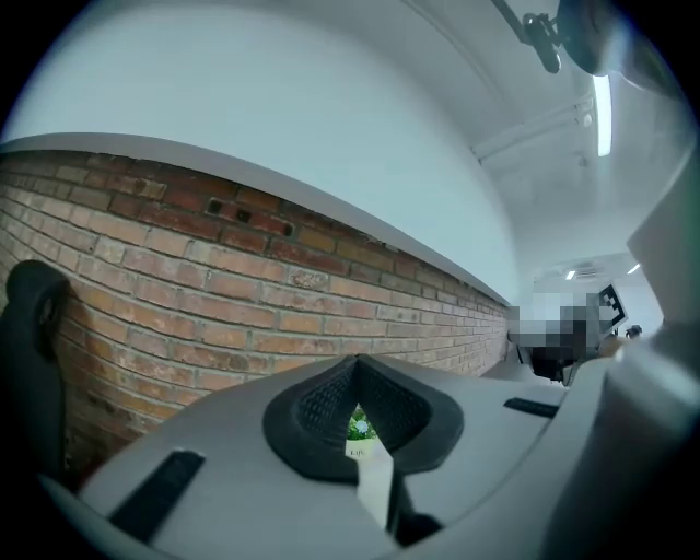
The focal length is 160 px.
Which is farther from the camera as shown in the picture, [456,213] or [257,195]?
[456,213]

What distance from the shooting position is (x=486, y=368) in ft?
3.81

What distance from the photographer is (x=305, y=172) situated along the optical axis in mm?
297

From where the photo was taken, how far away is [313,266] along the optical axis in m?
0.44

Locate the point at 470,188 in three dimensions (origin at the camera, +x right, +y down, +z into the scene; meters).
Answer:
(0.778, -0.576, 0.865)

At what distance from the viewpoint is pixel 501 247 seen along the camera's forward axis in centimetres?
119.4

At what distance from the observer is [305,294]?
423mm

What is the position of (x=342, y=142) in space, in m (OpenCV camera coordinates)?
(-0.022, -0.340, 0.351)

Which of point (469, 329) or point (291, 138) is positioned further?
point (469, 329)

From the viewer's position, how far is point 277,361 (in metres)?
0.37

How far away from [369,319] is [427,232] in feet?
1.11

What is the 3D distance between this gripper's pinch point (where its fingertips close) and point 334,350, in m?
0.38

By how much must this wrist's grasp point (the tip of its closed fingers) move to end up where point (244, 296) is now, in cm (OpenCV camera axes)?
(-25.7, -0.7, 23.5)

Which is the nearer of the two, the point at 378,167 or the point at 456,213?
the point at 378,167

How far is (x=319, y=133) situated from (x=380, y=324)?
57.6 cm

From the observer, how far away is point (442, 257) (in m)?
0.56

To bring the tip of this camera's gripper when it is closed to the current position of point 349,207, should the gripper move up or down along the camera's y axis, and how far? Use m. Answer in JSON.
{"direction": "up", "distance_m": 0.215}

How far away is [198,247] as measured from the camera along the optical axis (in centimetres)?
29.6

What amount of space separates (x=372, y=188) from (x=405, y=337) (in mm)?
530

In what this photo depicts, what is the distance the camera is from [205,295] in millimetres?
298

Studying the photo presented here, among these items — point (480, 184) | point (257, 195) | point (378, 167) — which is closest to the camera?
point (257, 195)

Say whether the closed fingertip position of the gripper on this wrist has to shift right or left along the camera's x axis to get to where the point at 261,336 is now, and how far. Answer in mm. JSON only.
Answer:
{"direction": "left", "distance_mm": 222}

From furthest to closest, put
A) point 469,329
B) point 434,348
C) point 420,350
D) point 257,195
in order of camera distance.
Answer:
point 469,329, point 434,348, point 420,350, point 257,195

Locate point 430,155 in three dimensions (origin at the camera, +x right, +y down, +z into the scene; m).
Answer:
(0.351, -0.540, 0.599)

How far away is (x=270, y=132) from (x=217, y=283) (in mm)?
349

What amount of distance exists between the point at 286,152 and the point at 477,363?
164.0 centimetres

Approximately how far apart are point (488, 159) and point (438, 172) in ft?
4.48
